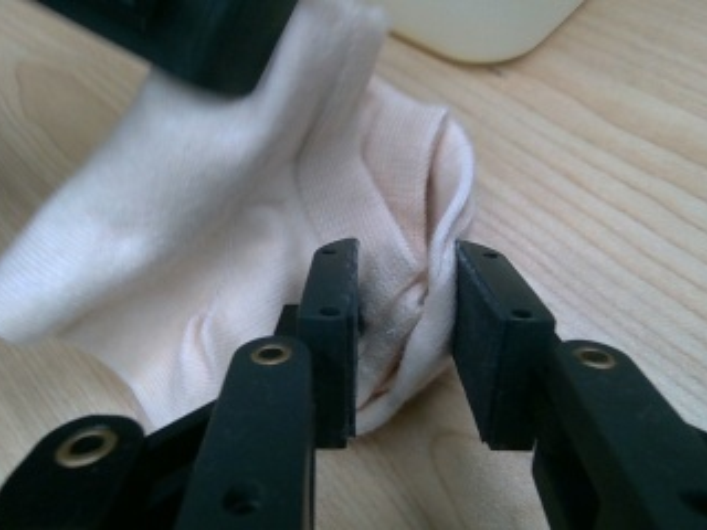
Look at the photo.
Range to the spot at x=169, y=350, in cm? 9.9 centimeters
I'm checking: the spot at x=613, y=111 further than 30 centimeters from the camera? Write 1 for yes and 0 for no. 0
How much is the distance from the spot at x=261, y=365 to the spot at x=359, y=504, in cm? 5.3 centimeters
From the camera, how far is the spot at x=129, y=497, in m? 0.052 meters
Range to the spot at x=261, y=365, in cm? 6.4 centimeters
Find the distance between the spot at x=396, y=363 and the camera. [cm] 9.7 centimeters
